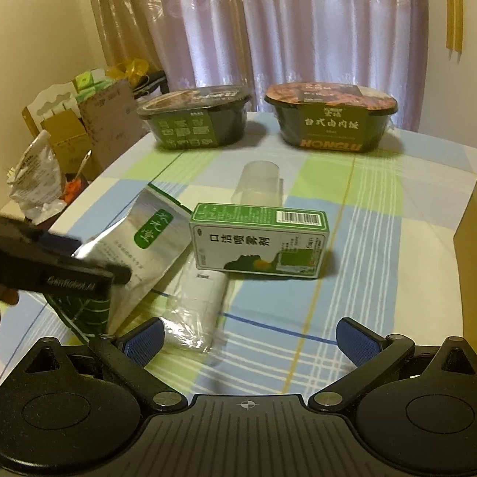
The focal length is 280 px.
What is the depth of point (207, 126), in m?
0.409
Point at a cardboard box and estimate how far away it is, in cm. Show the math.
Pixel: (248, 239)
Edges: (191, 235), (325, 245)
Apparent size = sqrt((325 - 191)^2 + (245 - 235)^2) = 134 px
Actual size ≈ 11.2 cm
Distance = focal length * actual size / apparent size = 280 * 11.2 / 134 = 23.4 cm
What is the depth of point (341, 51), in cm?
96.3
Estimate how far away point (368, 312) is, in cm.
21.8
